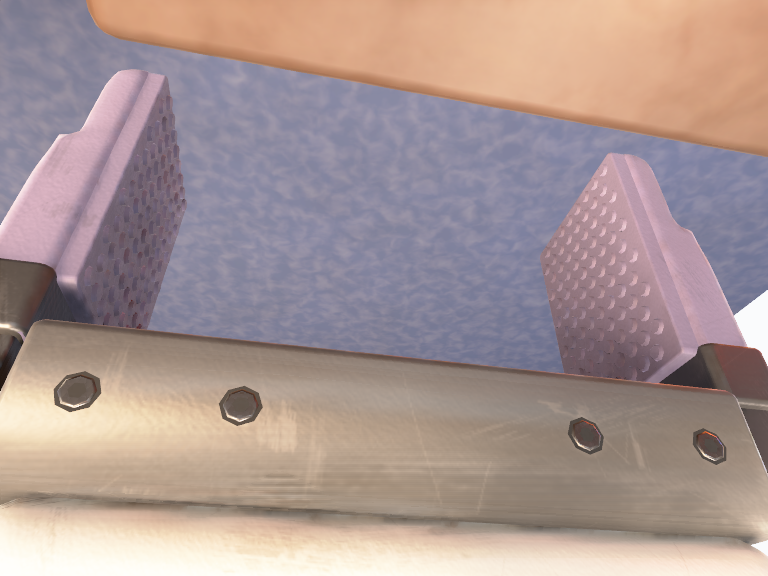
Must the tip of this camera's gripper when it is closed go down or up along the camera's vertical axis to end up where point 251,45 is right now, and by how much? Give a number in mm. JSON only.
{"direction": "up", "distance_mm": 61}

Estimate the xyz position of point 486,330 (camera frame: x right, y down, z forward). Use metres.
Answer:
(0.369, 0.153, 1.934)

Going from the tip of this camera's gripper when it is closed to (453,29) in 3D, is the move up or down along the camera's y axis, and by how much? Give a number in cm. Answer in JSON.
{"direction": "up", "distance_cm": 6.4}

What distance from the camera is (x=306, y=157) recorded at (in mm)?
1309

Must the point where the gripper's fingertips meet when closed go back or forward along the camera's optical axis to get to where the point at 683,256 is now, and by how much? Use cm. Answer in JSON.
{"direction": "back", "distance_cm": 2.6}

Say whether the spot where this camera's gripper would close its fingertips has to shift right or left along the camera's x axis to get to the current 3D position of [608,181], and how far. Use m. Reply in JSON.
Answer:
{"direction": "right", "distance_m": 0.050}

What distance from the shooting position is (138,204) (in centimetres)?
9.6

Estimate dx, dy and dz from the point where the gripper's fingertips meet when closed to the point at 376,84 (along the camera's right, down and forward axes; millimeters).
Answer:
(-3, -53, 78)

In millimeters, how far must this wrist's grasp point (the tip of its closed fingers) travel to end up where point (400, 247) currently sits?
1448

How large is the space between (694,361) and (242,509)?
7.6 centimetres

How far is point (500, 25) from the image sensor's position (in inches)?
7.28

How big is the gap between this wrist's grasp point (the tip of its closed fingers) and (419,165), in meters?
1.231

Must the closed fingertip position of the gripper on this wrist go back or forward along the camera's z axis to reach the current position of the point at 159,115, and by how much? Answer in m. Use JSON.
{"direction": "back", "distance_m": 0.024}

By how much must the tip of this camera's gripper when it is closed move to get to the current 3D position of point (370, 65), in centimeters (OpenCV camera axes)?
(-0.5, -5.6, 6.8)

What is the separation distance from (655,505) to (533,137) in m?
1.287

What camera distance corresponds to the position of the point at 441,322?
6.217ft

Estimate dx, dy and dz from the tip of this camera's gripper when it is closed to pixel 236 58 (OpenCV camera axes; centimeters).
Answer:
(-5.5, -5.9, 7.0)

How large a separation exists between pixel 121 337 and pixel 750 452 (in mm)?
83

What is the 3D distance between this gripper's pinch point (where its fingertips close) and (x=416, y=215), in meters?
1.351

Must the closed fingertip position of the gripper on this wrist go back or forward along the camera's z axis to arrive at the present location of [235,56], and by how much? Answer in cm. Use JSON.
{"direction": "forward", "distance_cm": 6.7}
